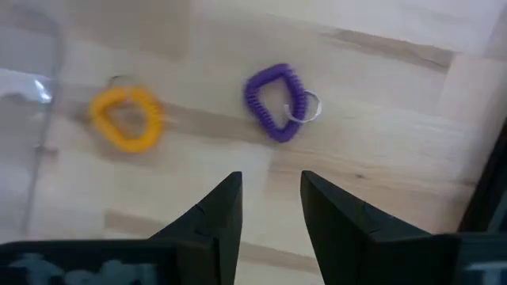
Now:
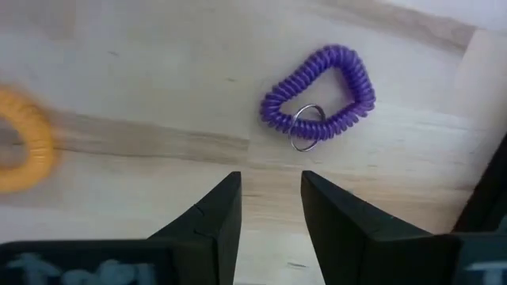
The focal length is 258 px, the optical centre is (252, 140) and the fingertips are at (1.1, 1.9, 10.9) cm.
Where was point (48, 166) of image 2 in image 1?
[155, 139]
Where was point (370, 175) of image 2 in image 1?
[379, 164]
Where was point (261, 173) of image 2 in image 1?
[294, 156]
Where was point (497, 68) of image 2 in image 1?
[479, 83]
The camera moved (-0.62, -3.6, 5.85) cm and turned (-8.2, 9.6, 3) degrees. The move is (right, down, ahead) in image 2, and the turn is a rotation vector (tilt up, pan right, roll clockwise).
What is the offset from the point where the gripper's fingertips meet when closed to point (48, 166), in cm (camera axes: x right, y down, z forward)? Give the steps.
In image 1: (155, 139)
Lens distortion: small
Without the rotation = (155, 139) rotated by (8.2, -9.6, -3) degrees = (100, 107)
Parallax in y = 107 − 166 = -59 px
Pixels from centre = 107 − 140 = -33 px
Depth = (focal length × move down − pixels from centre × move ahead) ÷ parallax = (258 × (-3.6) − (-33) × 5.85) ÷ (-59) = (-928.8 − (-193.05)) ÷ (-59) = -735.75 ÷ (-59) = 12.5 cm
Right of the camera = (x − centre x) × depth ÷ focal length = (48 − 252) × 12.5 ÷ 258 = -9.9 cm
Down from the camera = (y − centre y) × depth ÷ focal length = (166 − 140) × 12.5 ÷ 258 = 1.3 cm
From the fingertips = (right, down, depth) − fingertips = (-9.9, 1.3, 12.5) − (1.1, 1.9, 10.9) = (-11.0, -0.6, 1.6) cm
Would the fingertips close on that exact spot? no
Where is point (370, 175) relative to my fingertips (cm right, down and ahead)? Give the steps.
In image 1: (379, 164)
Lens distortion: small
Without the rotation = (379, 164) rotated by (8.2, -9.6, -3) degrees = (329, 121)
Parallax in y = 121 − 175 = -54 px
Pixels from centre = 121 − 140 = -19 px
Depth = (focal length × move down − pixels from centre × move ahead) ÷ parallax = (258 × (-3.6) − (-19) × 5.85) ÷ (-54) = (-928.8 − (-111.15)) ÷ (-54) = -817.65 ÷ (-54) = 15.1 cm
Right of the camera = (x − centre x) × depth ÷ focal length = (370 − 252) × 15.1 ÷ 258 = 6.9 cm
Down from the camera = (y − centre y) × depth ÷ focal length = (175 − 140) × 15.1 ÷ 258 = 2.0 cm
From the fingertips = (right, down, depth) − fingertips = (6.9, 2.0, 15.1) − (1.1, 1.9, 10.9) = (5.8, 0.1, 4.2) cm
Would the fingertips close on that exact spot? no
